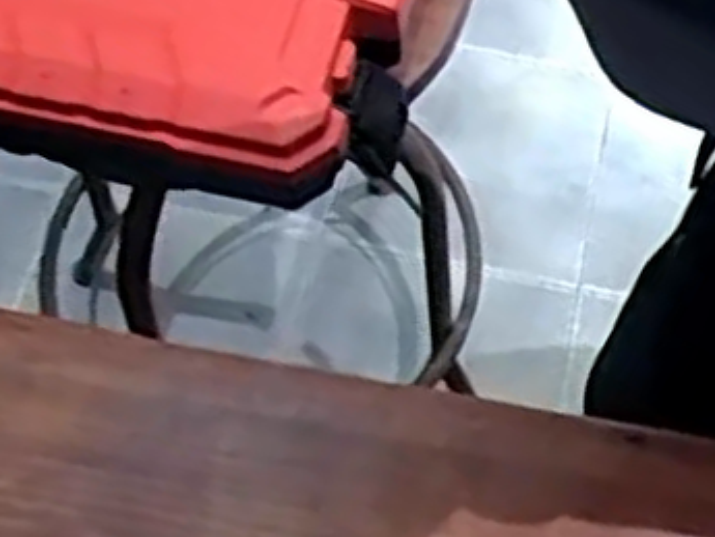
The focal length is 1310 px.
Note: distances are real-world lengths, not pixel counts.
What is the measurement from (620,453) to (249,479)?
0.108 metres

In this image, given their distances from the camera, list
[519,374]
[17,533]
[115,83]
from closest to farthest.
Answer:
[17,533], [115,83], [519,374]

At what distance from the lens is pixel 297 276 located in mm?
1534

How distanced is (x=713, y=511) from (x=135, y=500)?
16.5 cm

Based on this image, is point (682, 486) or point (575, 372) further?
point (575, 372)

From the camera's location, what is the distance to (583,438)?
0.395m

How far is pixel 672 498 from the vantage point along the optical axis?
0.385 m

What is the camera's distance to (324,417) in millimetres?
393

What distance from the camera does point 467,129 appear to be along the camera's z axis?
150.0cm

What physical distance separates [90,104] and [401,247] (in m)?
0.890

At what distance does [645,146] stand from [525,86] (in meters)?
0.174

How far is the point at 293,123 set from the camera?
0.681m

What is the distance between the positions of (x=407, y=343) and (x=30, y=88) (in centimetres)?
89.1

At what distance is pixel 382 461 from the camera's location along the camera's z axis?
15.26 inches

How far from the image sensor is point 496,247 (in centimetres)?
149.2

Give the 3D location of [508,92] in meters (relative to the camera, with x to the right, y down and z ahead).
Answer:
(0.183, -0.214, 1.580)

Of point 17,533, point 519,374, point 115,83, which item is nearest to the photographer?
point 17,533

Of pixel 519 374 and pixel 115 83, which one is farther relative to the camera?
pixel 519 374

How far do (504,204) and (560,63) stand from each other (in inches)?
10.19

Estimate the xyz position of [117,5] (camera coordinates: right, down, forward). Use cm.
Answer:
(-12.5, -13.8, 70.2)

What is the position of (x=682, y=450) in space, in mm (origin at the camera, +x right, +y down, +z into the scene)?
(98, 55, 394)

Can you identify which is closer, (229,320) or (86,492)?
(86,492)

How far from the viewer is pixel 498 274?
148.6cm
